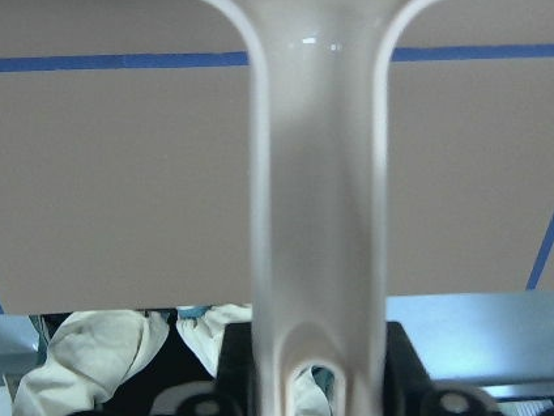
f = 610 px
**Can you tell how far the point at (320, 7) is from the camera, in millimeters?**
Close to 140 mm.

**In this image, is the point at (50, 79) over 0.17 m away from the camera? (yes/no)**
yes

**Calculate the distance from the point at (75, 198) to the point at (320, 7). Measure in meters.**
The distance is about 0.345 m.

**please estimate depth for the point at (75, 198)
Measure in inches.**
Looks like 17.5 in.

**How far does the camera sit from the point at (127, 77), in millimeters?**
386 mm from the camera.

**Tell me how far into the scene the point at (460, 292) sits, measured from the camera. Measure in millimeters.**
Estimated at 537 mm.

